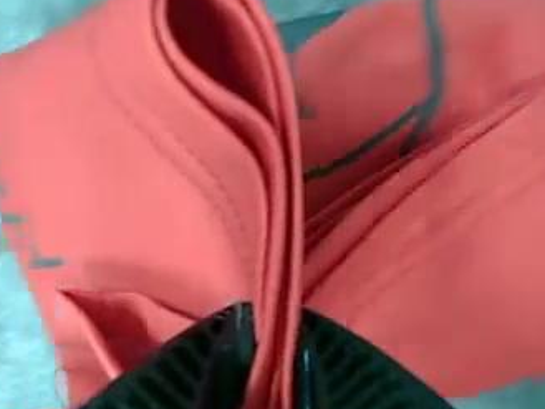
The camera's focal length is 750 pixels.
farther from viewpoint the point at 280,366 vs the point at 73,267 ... point at 73,267
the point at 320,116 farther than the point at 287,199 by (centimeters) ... 7.2
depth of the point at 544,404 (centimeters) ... 24.3
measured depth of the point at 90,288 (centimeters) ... 19.2
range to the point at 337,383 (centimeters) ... 11.0
